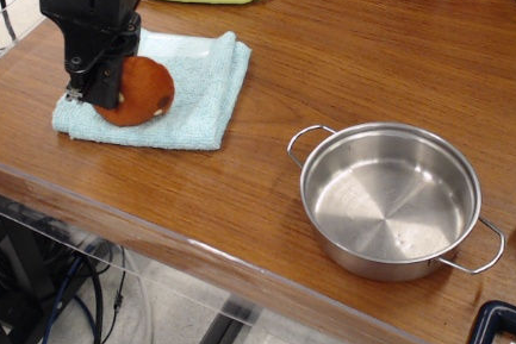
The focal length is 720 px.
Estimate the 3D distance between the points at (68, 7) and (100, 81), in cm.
4.7
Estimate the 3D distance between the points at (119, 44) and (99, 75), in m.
0.040
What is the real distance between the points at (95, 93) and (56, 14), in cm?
5.8
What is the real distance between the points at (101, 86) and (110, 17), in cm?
4.5
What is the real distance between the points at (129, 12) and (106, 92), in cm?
5.0
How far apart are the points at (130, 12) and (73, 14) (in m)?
0.034
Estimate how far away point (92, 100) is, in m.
0.454
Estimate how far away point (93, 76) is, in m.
0.414
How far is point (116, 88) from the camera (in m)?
0.438
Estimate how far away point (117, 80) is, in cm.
43.4
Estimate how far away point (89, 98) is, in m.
0.453
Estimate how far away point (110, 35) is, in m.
0.413
